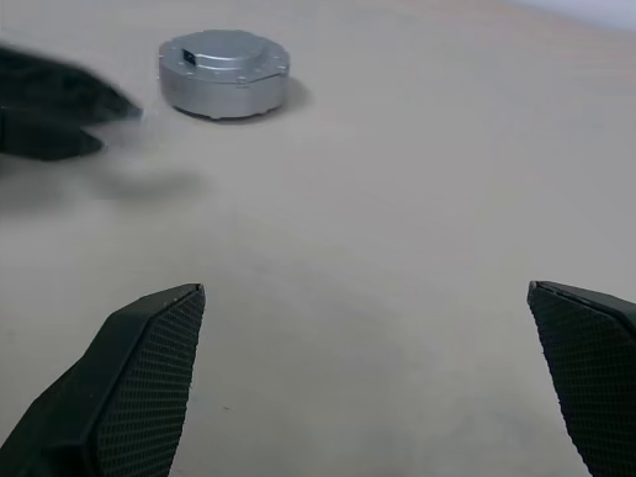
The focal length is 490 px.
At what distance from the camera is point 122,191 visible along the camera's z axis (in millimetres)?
249

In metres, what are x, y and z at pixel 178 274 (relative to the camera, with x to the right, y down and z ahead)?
(-0.061, 0.016, 0.210)

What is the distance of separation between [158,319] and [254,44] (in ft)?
0.88

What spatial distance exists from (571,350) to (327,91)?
0.933ft

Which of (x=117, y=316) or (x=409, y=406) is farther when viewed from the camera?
(x=409, y=406)

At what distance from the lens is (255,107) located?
303 millimetres

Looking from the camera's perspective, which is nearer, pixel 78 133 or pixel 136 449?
pixel 136 449

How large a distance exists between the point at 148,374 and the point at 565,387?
72 mm

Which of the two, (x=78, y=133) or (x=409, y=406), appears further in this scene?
(x=78, y=133)

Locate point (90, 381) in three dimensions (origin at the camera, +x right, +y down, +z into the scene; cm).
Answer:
(-3.0, 1.9, 6.4)

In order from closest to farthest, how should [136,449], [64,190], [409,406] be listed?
[136,449]
[409,406]
[64,190]

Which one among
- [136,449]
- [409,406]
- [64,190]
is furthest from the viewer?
[64,190]

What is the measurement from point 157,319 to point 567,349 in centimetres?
7.2

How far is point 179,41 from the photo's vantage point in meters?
0.31

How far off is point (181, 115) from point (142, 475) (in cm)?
27.1

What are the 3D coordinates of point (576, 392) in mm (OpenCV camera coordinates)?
(45, 27, 85)

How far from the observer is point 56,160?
0.25 m

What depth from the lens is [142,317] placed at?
0.249ft

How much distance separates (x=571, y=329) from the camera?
8.7 cm

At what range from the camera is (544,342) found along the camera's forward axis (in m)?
0.10

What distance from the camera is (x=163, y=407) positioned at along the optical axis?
7.6 centimetres

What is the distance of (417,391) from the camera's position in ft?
0.54

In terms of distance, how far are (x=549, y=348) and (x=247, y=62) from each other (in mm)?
254
